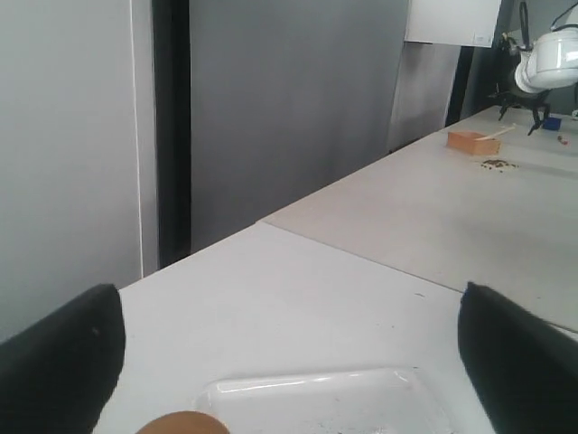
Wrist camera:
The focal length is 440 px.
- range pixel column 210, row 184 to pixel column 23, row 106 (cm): 50.8
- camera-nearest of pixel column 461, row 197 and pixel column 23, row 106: pixel column 23, row 106
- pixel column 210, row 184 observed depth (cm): 125.2
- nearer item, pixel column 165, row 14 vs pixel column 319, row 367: pixel column 319, row 367
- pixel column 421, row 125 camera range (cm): 254.2
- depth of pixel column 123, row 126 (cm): 104.5
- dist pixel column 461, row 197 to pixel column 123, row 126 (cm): 84.6
